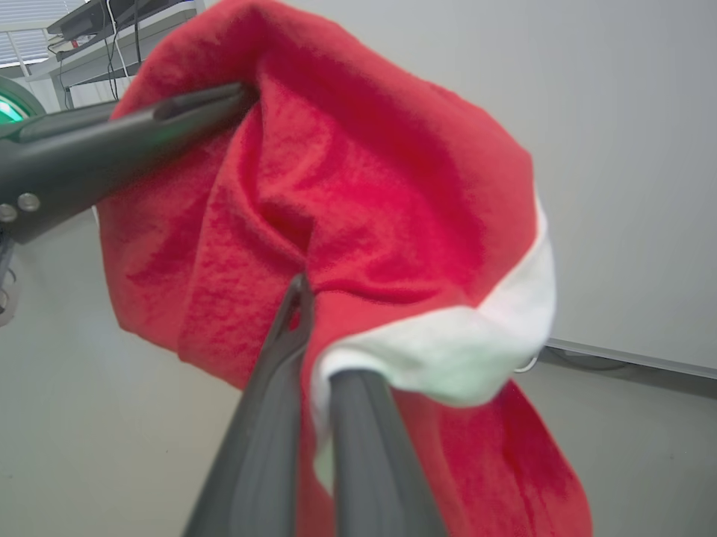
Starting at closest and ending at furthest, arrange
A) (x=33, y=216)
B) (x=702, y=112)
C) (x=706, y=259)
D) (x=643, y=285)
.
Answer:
(x=33, y=216), (x=702, y=112), (x=706, y=259), (x=643, y=285)

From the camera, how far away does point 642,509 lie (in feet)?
1.699

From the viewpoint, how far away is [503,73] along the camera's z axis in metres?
0.532

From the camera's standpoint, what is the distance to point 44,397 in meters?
0.832

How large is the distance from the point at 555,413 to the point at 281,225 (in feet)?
2.360

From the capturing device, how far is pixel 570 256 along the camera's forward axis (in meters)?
0.621

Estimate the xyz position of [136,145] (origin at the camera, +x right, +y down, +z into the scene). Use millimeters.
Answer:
(-62, -34, 95)

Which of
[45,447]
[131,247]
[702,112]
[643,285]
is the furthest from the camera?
[45,447]

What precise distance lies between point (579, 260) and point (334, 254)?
63.3 centimetres

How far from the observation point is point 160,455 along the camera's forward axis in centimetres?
66.1

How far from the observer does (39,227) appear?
0.092 m

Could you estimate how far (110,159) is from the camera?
9.2 centimetres

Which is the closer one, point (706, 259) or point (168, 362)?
point (706, 259)

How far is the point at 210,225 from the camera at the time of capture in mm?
101

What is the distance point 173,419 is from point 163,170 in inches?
31.24

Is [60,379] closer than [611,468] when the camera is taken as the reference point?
No

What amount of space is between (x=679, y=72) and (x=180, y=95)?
58.9cm

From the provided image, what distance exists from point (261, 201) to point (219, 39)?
0.137 ft

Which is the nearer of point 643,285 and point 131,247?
point 131,247

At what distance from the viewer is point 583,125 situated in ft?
1.716

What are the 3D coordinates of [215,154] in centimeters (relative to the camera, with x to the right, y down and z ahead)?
(-4.2, -3.3, 10.3)

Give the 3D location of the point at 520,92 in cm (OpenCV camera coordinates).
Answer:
(22.9, -25.1, 53.5)

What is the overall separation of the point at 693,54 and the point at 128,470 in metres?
1.057
